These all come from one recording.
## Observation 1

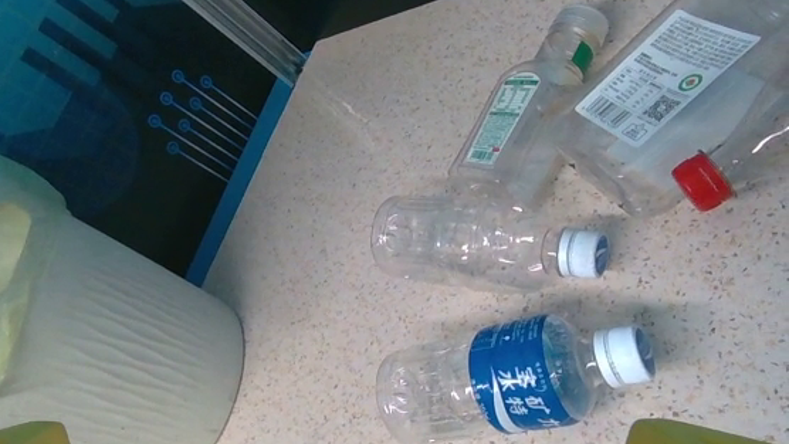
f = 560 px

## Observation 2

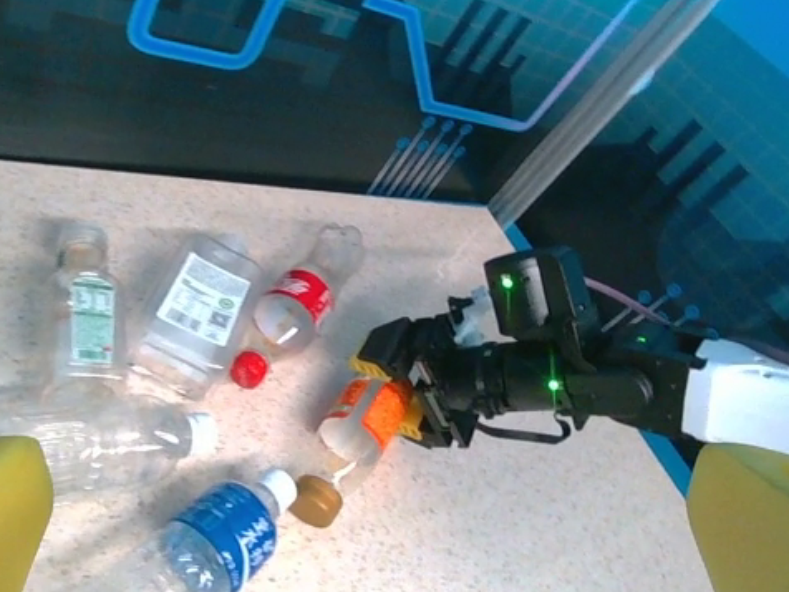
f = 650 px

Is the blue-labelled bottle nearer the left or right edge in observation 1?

Right.

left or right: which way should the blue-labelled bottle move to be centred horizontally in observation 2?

Right.

